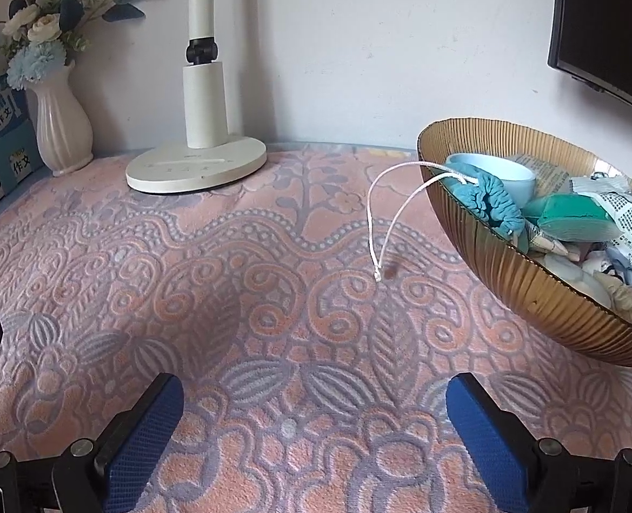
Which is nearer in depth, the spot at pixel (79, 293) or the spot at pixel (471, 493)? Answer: spot at pixel (471, 493)
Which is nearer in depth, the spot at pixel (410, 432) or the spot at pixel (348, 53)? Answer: spot at pixel (410, 432)
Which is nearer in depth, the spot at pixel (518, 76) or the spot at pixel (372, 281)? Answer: spot at pixel (372, 281)
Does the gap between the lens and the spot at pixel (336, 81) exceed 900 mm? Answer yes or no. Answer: no
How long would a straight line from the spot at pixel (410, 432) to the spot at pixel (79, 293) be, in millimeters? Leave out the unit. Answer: 229
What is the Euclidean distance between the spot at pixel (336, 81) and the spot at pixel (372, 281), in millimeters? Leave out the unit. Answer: 280
